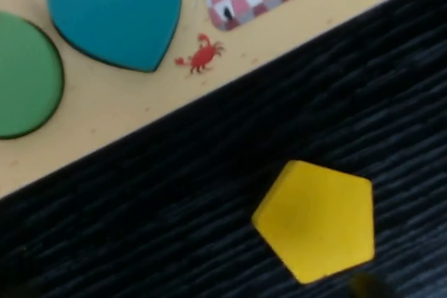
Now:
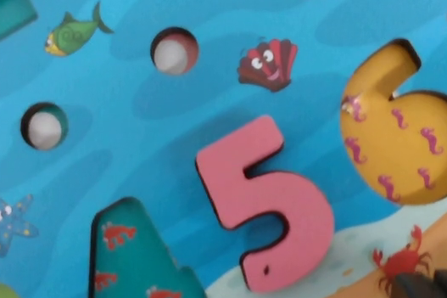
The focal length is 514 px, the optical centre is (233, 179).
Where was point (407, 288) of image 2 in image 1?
on the gripper
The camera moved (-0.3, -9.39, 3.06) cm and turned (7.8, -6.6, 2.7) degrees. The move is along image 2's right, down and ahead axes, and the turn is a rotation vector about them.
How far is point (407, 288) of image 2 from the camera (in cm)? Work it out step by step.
Match in image 1: it moves with the camera, so can't triangulate
Depth ≈ 10.6 cm
